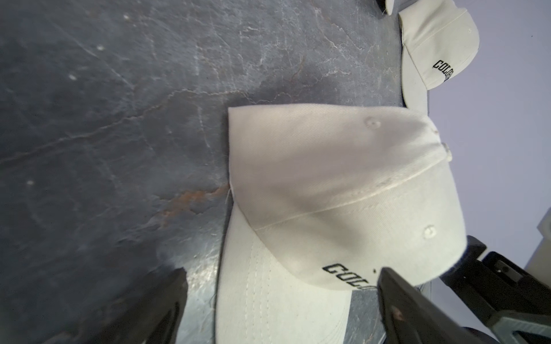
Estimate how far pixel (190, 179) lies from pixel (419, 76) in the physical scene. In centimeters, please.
46 cm

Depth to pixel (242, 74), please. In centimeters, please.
13 cm

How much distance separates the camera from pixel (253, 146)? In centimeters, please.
12 cm

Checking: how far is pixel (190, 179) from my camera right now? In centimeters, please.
11 cm

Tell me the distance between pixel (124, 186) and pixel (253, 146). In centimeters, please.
7 cm

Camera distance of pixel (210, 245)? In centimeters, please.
11 cm

